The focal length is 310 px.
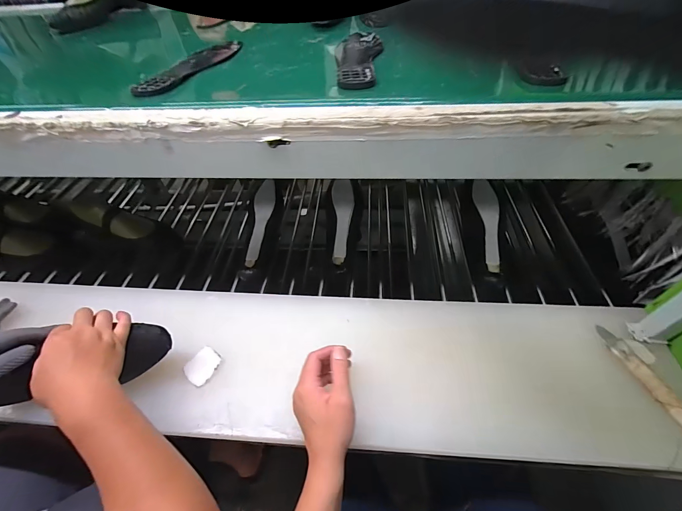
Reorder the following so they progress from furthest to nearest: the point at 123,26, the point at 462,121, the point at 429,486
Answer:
the point at 123,26
the point at 429,486
the point at 462,121

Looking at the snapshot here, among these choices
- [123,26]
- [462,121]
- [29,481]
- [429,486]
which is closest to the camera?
[462,121]

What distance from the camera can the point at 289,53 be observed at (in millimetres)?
565

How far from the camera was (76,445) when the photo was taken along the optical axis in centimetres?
32.9

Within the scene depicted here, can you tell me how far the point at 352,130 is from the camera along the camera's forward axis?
375mm

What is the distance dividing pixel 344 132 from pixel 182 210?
3.298ft

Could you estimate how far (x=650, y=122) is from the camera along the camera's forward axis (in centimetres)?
34.0

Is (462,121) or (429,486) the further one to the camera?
(429,486)

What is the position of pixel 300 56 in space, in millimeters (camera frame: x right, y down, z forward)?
(-71, -354, 550)

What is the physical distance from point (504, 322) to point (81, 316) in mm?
640

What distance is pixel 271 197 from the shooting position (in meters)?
0.734

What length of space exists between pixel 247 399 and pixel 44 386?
0.237 m

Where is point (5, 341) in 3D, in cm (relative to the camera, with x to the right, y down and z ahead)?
(-45.3, 11.7, 42.0)

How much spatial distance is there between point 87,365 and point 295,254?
63.2 centimetres

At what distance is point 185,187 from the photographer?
1.215 meters

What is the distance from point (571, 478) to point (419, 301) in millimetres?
636

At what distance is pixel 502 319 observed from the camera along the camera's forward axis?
533mm

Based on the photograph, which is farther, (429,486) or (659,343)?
(429,486)

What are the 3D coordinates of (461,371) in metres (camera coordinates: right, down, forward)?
(0.199, 0.191, 0.512)

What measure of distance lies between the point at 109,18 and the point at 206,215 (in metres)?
0.609

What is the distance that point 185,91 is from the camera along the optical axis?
1.490 ft

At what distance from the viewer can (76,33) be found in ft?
2.534

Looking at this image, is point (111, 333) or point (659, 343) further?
point (659, 343)
